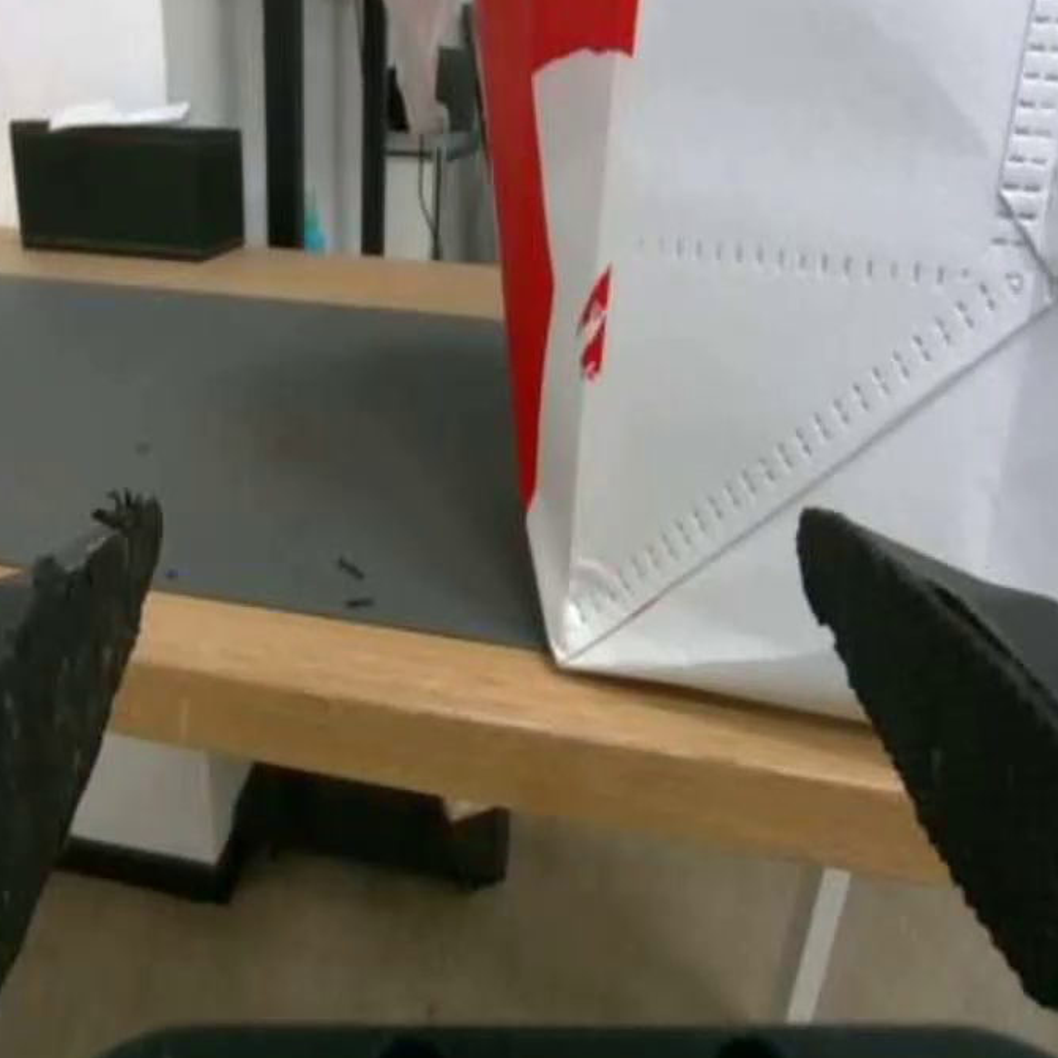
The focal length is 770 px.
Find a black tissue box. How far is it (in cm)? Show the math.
Location: (152, 191)
Edges: (16, 185), (242, 195)
Apparent span = √((242 − 16)² + (195 − 185)²) = 226 px
Physical span ≈ 23.0 cm
Distance = focal length × physical span / apparent span = 770 × 23.0 / 226 = 78.4 cm
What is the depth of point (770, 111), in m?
0.202
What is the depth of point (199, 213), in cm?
78.0
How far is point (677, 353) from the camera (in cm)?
22.3
